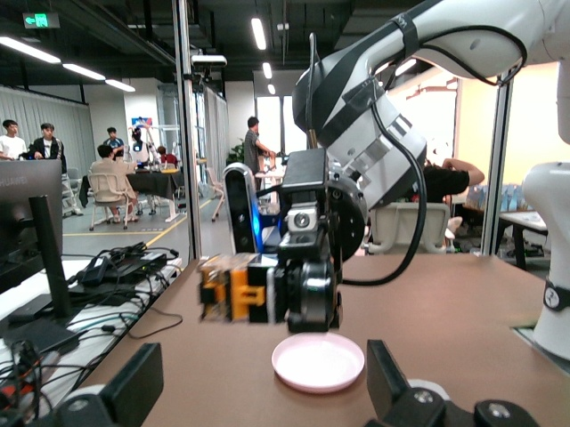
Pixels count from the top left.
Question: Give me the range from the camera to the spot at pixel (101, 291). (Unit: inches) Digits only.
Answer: 39.7

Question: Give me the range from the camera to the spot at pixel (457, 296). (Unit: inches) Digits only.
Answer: 40.6

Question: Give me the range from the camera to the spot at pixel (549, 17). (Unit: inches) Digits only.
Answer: 15.8

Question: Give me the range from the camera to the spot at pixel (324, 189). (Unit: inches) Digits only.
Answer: 11.5

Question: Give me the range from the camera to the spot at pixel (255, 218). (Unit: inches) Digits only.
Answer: 13.2

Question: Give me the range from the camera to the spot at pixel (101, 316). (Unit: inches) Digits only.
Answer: 35.7

